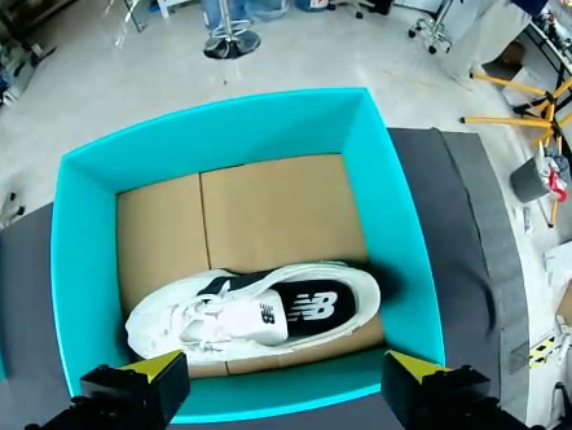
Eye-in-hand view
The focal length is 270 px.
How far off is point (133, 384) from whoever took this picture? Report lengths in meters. 0.063 meters
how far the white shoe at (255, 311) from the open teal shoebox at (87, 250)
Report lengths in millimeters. 227 millimeters
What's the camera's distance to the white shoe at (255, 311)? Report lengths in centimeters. 24.6 centimeters
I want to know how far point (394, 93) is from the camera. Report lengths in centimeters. 146.5 centimeters
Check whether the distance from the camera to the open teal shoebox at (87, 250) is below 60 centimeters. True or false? true
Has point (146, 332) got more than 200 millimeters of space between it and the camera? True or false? true
